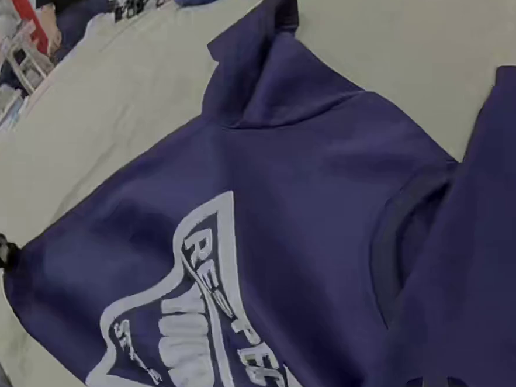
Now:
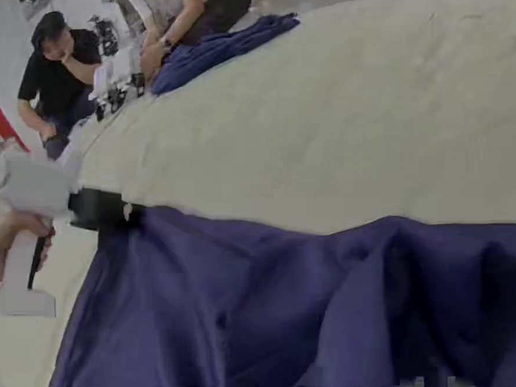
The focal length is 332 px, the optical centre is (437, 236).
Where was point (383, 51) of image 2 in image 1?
[431, 19]
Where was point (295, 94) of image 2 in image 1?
[324, 47]
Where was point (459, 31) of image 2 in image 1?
out of view
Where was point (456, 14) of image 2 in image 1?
out of view
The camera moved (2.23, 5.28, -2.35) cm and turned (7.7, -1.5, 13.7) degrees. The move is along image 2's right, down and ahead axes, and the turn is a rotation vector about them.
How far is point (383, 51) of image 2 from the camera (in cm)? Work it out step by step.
In image 1: (431, 19)
Lens distortion: too large to triangulate
Depth by eye ≈ 48.5 cm
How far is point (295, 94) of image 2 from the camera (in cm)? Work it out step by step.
In image 1: (324, 47)
Lens distortion: too large to triangulate
Depth by eye ≈ 43.9 cm
